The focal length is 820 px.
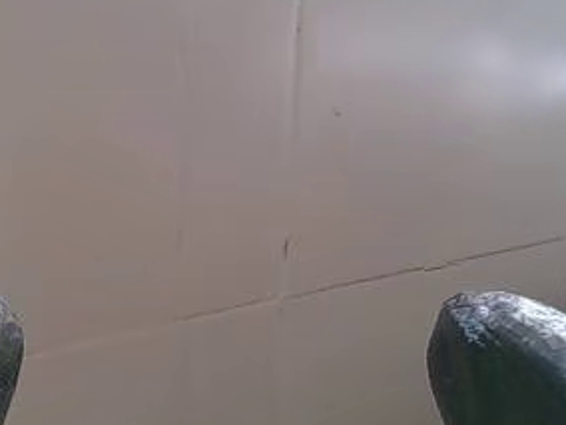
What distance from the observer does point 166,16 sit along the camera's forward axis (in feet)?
0.908

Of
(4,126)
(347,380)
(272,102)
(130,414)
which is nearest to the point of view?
(4,126)

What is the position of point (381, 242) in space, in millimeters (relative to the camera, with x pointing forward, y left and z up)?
(371, -43, -14)

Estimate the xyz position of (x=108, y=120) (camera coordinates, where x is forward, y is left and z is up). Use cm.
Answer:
(28.5, 6.2, 3.3)

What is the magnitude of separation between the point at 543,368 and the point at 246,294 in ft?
0.899

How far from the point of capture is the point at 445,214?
0.380 metres

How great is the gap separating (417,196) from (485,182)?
0.117 feet

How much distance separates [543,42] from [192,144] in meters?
0.158

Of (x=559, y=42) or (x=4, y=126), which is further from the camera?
(x=559, y=42)

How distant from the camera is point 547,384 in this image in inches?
3.12

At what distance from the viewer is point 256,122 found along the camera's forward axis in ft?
1.026

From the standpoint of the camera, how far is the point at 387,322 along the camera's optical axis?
0.397 meters

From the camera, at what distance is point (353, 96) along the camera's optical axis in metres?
0.327

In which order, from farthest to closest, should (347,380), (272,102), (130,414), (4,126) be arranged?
(347,380)
(130,414)
(272,102)
(4,126)

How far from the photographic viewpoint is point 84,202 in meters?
0.296

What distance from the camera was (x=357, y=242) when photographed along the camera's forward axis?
365 mm

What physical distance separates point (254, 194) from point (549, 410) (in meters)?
0.253

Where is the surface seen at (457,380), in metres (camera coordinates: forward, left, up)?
(0.096, -0.020, -0.019)

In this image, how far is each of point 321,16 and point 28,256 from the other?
0.140m

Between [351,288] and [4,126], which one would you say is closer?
[4,126]

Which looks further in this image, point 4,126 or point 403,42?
point 403,42

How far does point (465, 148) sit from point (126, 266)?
0.156 metres

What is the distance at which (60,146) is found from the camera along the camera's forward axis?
0.282m
